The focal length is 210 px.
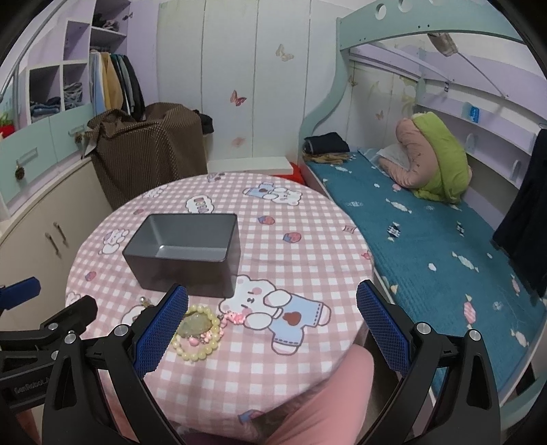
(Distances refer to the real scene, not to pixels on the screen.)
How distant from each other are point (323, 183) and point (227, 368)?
3.938ft

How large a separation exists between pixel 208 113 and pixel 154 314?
1695 millimetres

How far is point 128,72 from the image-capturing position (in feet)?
2.99

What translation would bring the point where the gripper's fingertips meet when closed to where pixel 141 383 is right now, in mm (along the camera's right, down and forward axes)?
(-39, 9, -89)

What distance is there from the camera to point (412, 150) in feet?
3.70

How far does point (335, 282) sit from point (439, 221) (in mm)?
1082

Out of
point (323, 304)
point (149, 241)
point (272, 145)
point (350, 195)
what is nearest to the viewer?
point (323, 304)

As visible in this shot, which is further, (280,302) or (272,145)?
(272,145)

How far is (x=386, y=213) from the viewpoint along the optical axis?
3.190 feet

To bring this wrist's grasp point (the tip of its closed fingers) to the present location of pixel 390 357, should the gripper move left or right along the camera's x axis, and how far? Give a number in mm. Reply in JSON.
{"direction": "right", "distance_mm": 49}

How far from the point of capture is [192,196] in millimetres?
479

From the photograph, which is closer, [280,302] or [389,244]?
[280,302]

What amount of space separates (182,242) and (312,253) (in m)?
0.21

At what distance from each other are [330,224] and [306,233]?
0.188ft

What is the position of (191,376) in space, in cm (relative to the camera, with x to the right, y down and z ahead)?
(-8.3, 15.7, 17.1)

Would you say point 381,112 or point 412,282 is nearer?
point 412,282

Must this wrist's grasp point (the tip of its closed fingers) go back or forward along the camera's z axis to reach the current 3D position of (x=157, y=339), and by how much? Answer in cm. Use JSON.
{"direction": "back", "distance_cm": 5.9}

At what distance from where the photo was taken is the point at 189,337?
210 millimetres

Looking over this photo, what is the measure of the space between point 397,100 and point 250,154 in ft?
4.87

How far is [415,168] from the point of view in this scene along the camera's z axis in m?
1.10

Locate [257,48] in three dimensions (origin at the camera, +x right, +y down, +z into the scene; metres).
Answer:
(-0.093, -1.336, 1.154)

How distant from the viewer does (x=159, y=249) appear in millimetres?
327

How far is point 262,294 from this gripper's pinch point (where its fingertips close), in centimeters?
14.7

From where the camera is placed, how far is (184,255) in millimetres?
318

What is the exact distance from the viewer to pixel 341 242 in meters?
0.35

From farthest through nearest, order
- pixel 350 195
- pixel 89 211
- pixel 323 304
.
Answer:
pixel 350 195, pixel 89 211, pixel 323 304

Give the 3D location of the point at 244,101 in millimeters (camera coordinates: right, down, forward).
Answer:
(-196, -971, 1414)
